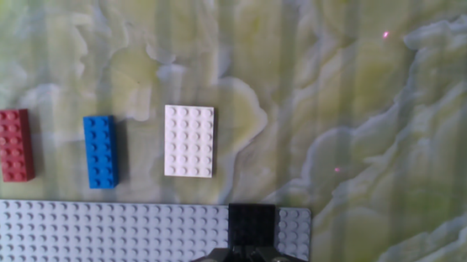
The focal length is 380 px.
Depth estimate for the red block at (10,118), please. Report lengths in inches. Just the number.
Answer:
9.6
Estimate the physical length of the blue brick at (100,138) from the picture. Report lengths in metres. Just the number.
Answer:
0.047
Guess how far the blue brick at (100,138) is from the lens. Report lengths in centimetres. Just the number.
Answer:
24.5
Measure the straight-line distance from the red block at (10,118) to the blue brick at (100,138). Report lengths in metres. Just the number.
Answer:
0.058
